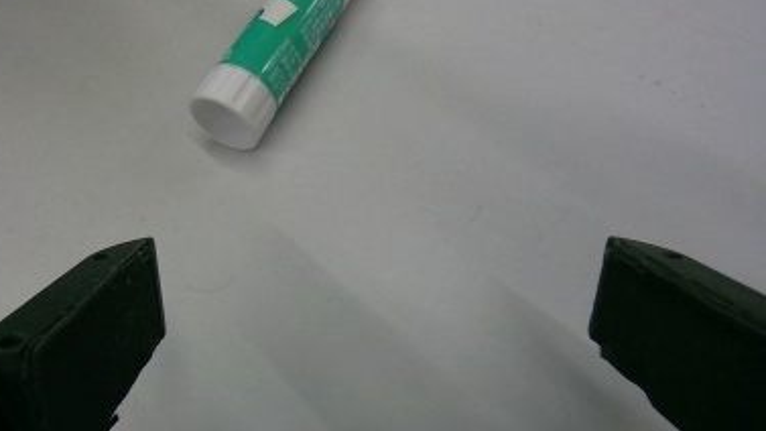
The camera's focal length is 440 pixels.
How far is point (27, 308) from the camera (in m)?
0.064
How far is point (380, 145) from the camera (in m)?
0.149
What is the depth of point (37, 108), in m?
0.177
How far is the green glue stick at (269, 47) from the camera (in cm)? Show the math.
Physical span ≈ 2.3 cm
Endpoints: (243, 30), (301, 68)
Span in the image = √((301 - 243)² + (68 - 30)²) = 69 px
Depth = focal length · physical span / span in the image = 440 · 2.3 / 69 = 14.7 cm
